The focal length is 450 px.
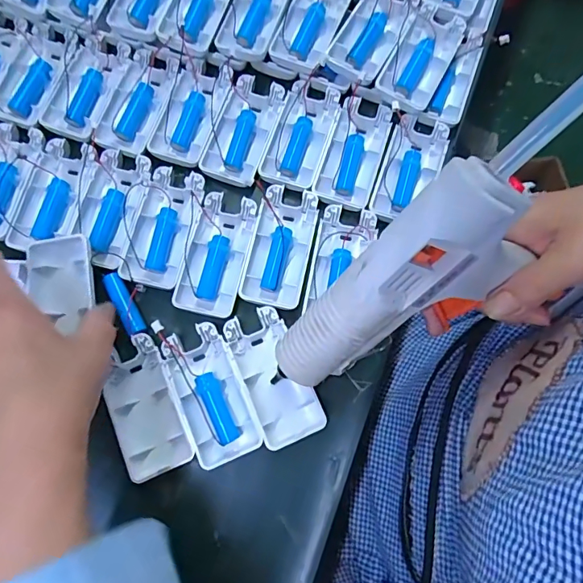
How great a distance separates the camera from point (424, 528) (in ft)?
1.129

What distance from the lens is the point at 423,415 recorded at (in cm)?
37.0

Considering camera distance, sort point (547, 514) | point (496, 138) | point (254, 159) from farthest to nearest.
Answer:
point (496, 138), point (254, 159), point (547, 514)

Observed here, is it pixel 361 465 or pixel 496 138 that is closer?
pixel 361 465

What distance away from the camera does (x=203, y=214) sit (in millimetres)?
341

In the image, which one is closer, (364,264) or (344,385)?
(364,264)

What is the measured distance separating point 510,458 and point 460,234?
12.2cm

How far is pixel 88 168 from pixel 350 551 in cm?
39.9

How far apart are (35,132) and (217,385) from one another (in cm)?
24.6

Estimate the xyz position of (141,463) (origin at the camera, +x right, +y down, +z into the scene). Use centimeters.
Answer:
(-10.0, 11.4, 29.8)

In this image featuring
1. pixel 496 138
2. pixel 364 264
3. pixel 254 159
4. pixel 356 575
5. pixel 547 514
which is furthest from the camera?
pixel 496 138

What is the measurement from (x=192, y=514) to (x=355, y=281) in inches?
7.66

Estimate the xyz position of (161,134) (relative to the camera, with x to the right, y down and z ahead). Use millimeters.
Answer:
(-104, -126, 358)

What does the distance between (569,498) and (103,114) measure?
388 millimetres

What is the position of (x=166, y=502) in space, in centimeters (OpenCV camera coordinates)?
(-8.5, 14.3, 30.5)

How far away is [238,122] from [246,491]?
275mm

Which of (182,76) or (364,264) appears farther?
(182,76)

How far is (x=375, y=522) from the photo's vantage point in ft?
1.284

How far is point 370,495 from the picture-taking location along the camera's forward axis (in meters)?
0.402

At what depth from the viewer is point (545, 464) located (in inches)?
8.21

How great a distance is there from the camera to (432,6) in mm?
368

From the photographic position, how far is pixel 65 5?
0.368 meters

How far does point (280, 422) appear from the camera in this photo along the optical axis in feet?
1.021
